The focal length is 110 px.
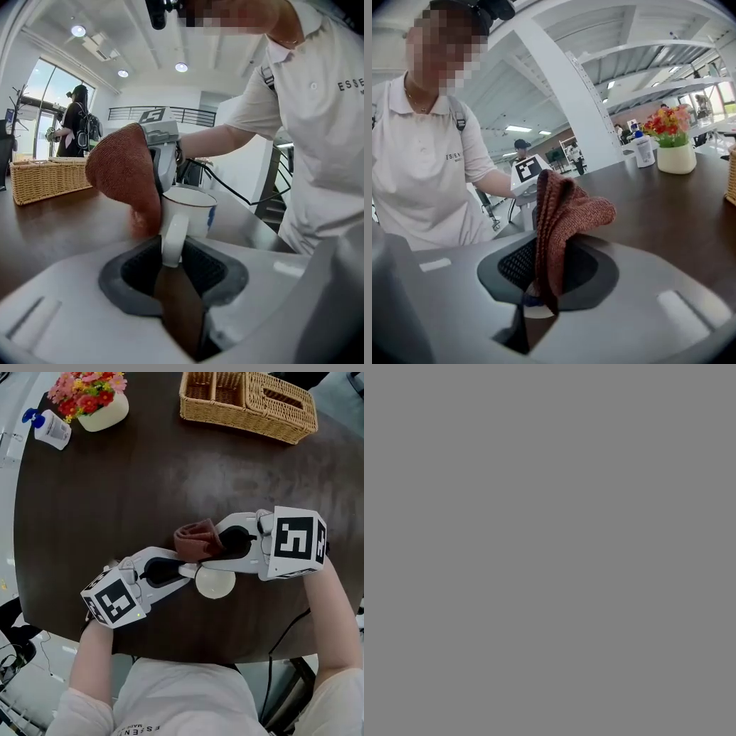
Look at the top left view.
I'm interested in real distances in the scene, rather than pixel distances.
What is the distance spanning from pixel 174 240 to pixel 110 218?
0.570 ft

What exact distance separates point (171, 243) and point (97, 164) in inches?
3.72

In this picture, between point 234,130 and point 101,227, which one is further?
point 234,130

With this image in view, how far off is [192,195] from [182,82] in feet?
22.02

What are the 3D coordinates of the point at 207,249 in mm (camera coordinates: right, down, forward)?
(21, 53, 77)

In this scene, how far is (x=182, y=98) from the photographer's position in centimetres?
463.5

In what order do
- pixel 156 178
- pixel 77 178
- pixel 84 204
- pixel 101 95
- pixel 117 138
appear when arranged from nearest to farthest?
pixel 117 138 < pixel 156 178 < pixel 84 204 < pixel 77 178 < pixel 101 95

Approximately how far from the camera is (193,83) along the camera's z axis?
438.7cm

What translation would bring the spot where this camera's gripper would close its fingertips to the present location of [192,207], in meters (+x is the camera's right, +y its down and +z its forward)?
(0.016, -0.024, 0.008)

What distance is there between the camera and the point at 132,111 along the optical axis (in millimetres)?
4926

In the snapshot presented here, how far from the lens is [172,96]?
4.63m

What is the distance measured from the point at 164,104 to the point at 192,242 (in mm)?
6244

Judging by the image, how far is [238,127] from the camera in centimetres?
28.3

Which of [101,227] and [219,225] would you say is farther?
[219,225]

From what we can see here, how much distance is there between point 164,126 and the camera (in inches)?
6.99

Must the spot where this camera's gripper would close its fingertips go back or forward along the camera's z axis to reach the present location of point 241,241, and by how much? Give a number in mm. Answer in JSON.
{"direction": "forward", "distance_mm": 88}

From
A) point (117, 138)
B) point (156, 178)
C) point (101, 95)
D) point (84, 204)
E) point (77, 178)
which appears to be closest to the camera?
point (117, 138)

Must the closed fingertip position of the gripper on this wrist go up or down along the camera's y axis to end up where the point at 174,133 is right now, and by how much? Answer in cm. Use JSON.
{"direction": "up", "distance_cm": 14.3}

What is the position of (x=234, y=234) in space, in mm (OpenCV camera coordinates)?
(121, 119, 222)

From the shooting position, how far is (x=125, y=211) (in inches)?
9.16

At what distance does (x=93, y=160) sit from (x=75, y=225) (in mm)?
174

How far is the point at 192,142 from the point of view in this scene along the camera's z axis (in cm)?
28.0

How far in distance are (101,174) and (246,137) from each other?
368 millimetres

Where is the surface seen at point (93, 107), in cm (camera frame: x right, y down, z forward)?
(-454.4, -401.0, 381.1)

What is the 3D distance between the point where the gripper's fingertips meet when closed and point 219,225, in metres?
0.18

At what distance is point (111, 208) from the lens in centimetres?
23.1

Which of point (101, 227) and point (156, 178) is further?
point (101, 227)
